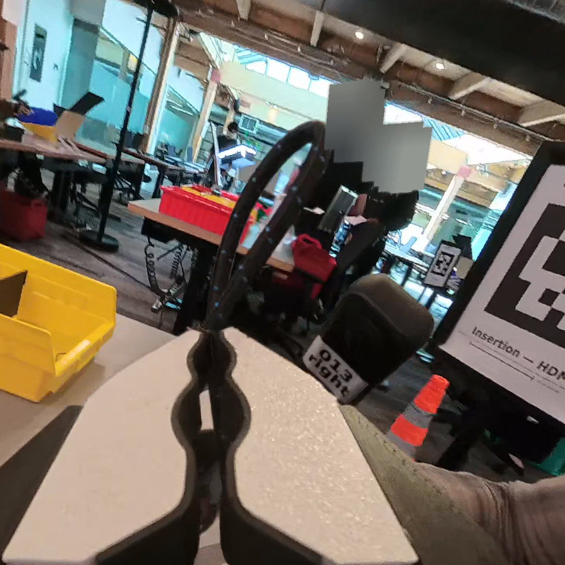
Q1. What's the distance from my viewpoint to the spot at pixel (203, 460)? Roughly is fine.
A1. 19 cm

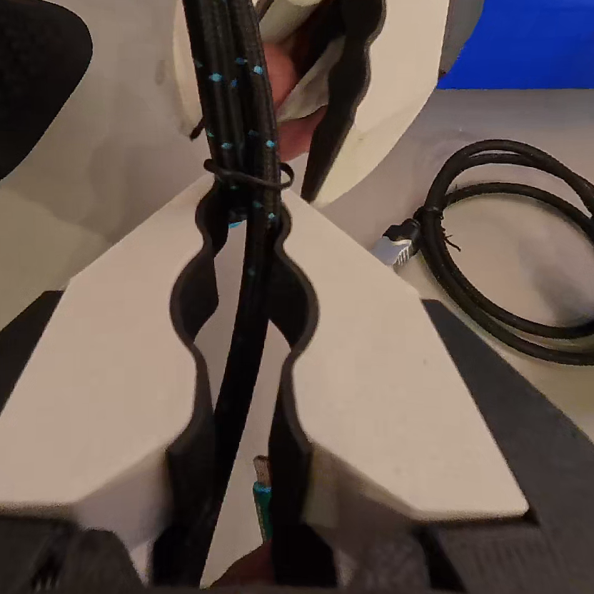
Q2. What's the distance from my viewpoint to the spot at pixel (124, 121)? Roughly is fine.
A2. 37 cm

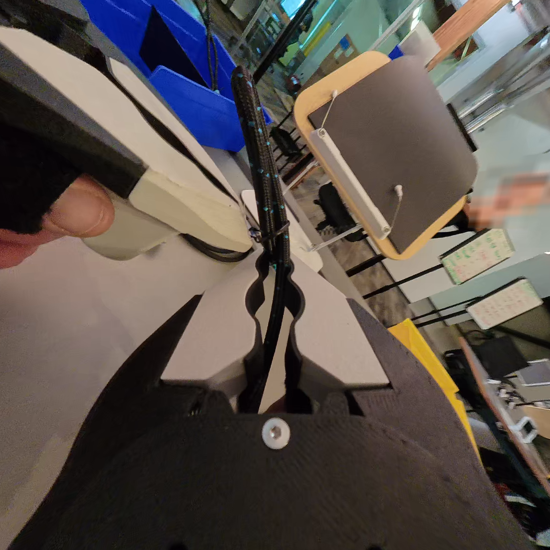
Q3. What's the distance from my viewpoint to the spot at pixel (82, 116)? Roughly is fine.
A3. 6 cm

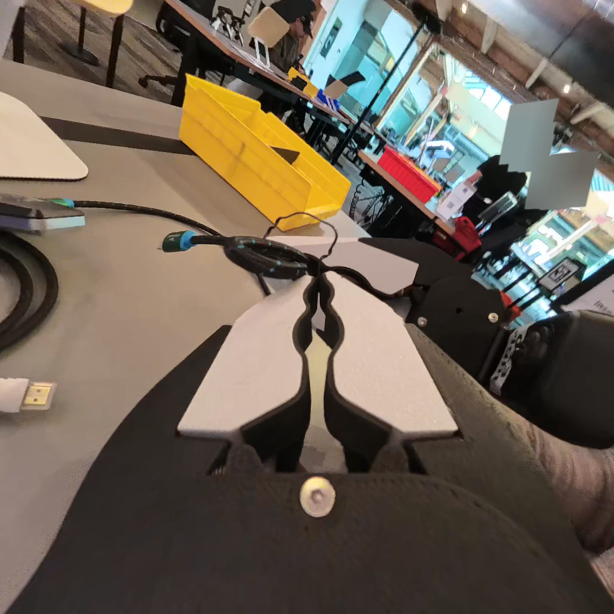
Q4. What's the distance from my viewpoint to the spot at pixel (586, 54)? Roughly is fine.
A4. 274 cm

